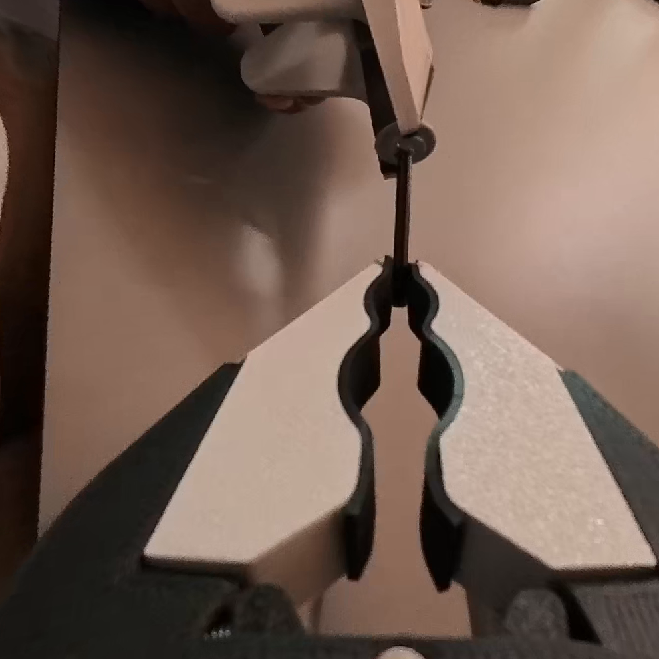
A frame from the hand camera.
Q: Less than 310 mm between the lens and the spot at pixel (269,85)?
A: Yes
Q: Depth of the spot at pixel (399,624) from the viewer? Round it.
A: 7 in
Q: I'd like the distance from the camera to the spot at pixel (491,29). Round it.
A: 13 in
